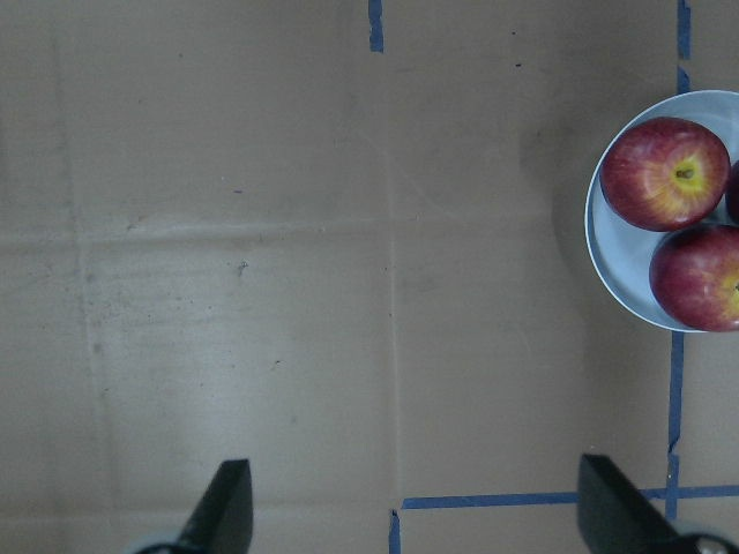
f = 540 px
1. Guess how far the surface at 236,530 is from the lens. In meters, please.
0.13
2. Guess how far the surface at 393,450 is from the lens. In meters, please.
0.45
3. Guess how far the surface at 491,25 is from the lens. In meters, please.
0.41
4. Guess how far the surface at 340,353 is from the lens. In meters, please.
0.44
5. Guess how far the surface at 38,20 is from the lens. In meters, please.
0.41
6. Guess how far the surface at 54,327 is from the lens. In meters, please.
0.44
